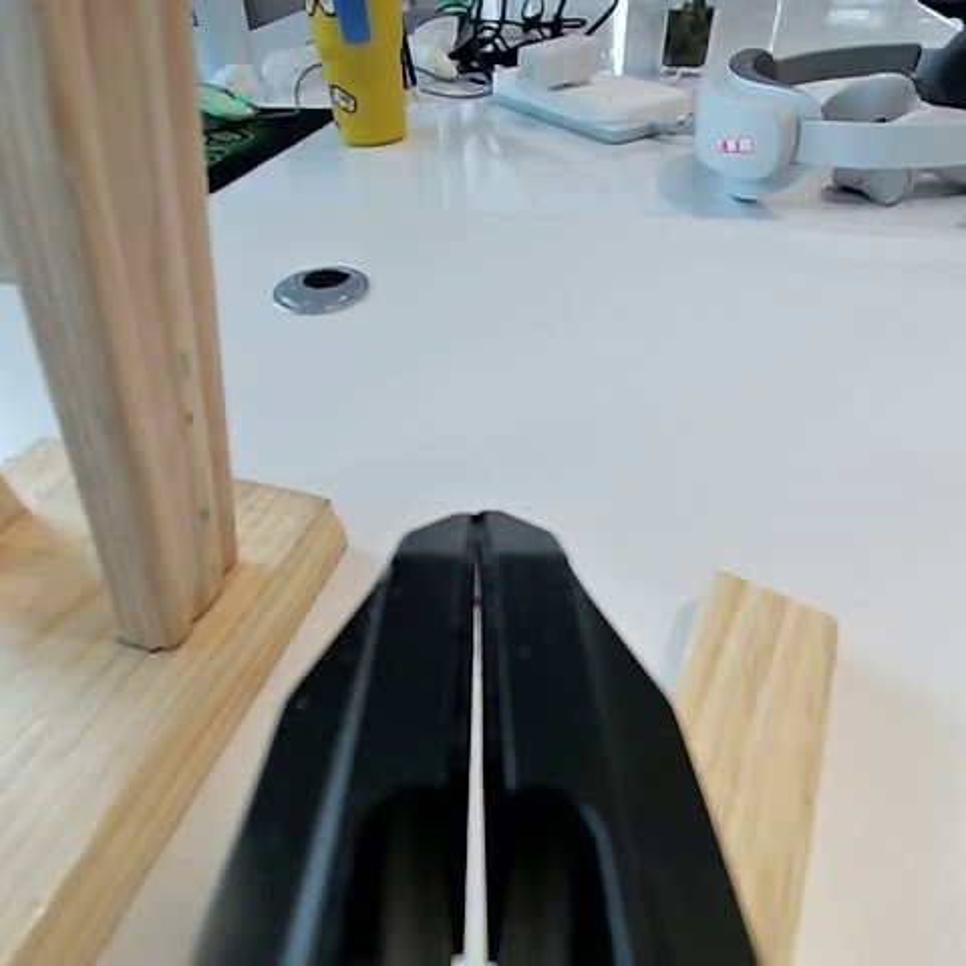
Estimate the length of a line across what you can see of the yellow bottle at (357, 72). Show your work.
Physical size ≈ 7.0 cm
Endpoints: (324, 73), (401, 71)
Size in pixels = sqrt((401 - 324)^2 + (73 - 71)^2) = 77 px
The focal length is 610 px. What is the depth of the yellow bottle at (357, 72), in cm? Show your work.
Distance = focal length * physical size / size in pixels = 610 * 7.0 / 77 = 55.5 cm
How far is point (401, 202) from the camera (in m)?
0.480
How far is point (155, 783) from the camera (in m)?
0.150
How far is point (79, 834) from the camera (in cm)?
13.9
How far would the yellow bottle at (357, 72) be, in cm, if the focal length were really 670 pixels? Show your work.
Distance = focal length * physical size / size in pixels = 670 * 7.0 / 77 = 60.9 cm
